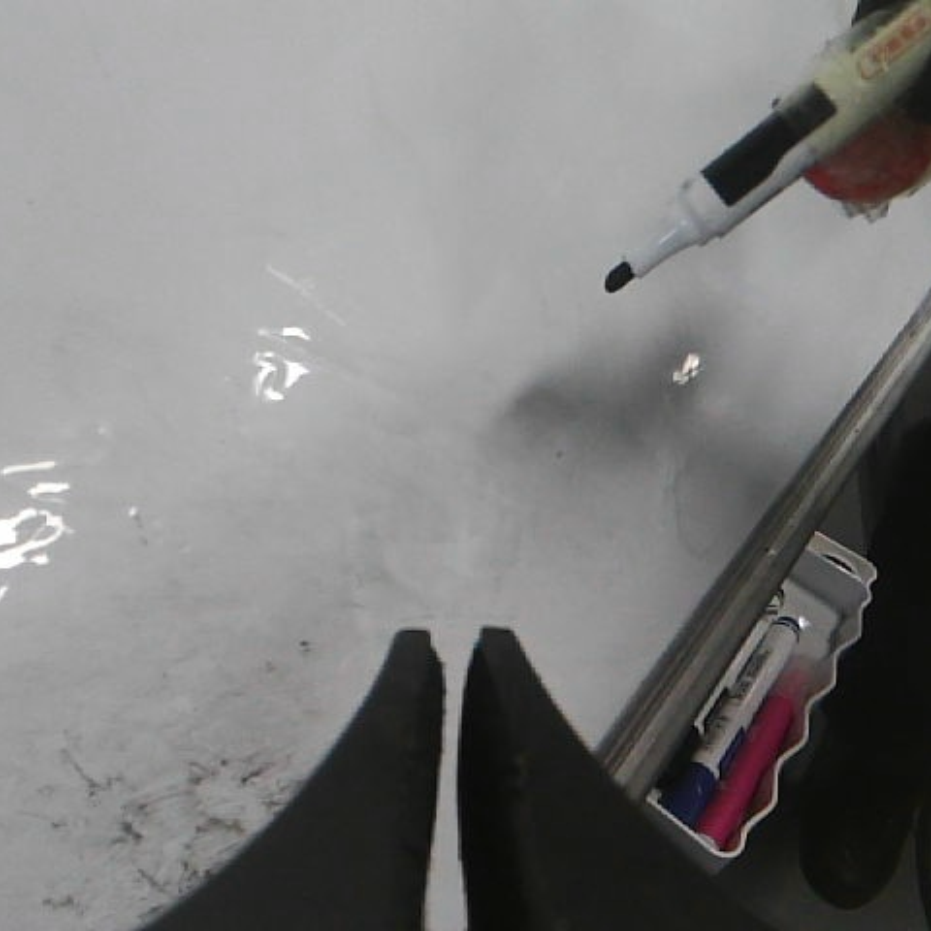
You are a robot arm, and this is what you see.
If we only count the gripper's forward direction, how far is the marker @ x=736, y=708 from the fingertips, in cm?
Still 30.3 cm.
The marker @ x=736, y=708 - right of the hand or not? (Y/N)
Y
